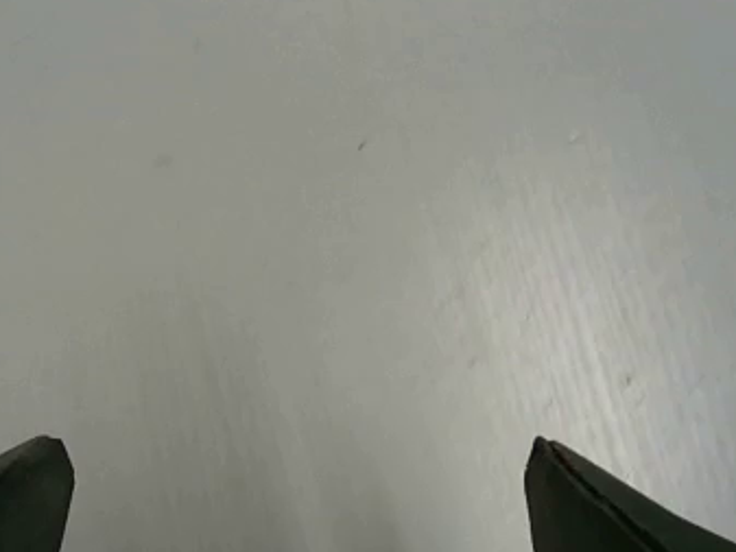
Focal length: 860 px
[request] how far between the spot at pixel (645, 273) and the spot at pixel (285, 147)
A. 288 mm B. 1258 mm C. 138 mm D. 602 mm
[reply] C
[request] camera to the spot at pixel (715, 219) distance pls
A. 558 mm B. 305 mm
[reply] B
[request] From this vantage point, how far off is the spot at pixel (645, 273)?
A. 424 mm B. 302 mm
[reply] B
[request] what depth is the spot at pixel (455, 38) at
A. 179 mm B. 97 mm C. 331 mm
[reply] C
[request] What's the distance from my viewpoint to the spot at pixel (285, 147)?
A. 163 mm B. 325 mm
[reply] B
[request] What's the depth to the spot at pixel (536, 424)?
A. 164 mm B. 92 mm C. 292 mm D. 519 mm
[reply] C
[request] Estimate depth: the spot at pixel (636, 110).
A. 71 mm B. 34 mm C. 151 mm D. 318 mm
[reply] D
